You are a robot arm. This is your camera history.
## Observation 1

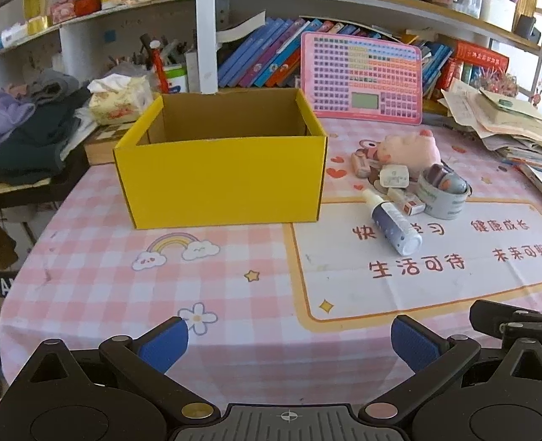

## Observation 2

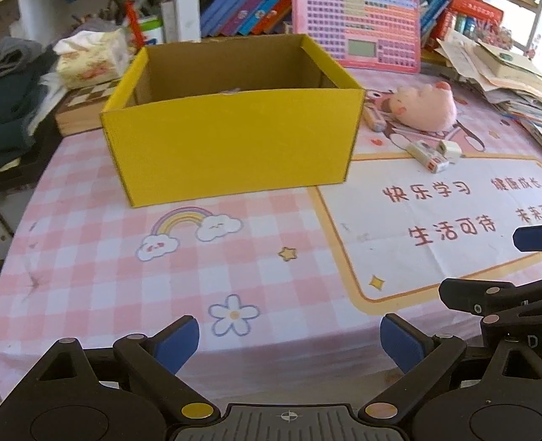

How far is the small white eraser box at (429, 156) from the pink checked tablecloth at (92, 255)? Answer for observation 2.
around 42.3 cm

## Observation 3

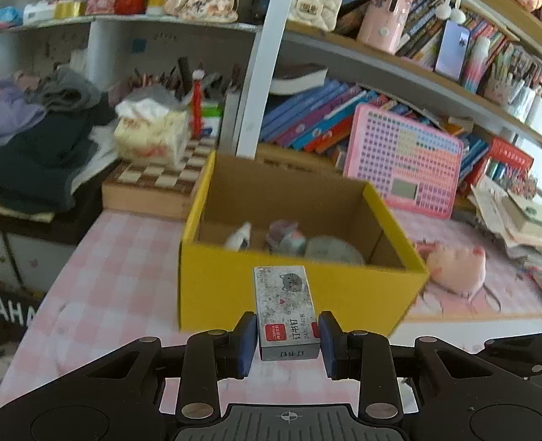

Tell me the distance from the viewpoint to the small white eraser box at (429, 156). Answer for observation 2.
around 38.1 cm

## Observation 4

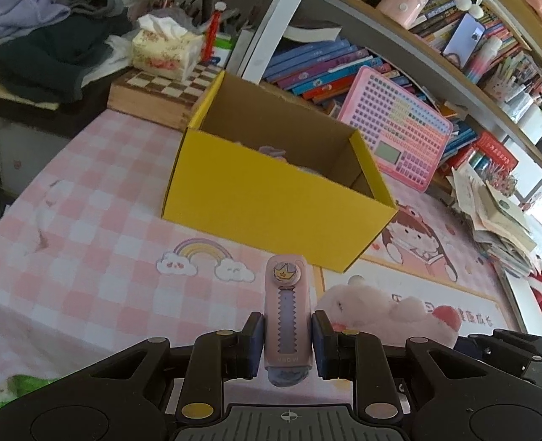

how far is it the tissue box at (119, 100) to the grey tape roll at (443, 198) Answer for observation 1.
around 59.5 cm

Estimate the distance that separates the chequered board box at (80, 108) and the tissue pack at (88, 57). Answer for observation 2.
around 9.6 cm

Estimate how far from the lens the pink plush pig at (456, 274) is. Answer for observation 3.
around 44.1 cm

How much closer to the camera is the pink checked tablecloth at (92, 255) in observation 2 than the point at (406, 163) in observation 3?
40.8 cm

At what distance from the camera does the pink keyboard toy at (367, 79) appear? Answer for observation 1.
around 69.2 cm

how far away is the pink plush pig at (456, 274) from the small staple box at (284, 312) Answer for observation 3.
around 41.6 cm

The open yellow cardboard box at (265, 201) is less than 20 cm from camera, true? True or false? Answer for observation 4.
false

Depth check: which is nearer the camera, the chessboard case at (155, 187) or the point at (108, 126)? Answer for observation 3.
the chessboard case at (155, 187)

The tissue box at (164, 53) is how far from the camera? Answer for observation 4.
around 45.1 cm

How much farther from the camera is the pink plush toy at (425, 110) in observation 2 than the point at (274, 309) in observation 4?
26.8 cm

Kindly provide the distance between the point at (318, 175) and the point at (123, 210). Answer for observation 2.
around 21.8 cm

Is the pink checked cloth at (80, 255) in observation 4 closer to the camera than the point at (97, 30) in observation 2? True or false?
true

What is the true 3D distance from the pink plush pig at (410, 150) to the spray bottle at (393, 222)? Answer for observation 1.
around 17.5 cm

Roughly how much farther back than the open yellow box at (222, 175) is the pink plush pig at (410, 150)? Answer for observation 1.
around 11.6 cm

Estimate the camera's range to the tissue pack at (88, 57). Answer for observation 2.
around 41.0 cm

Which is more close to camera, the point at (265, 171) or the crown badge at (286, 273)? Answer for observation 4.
the crown badge at (286, 273)

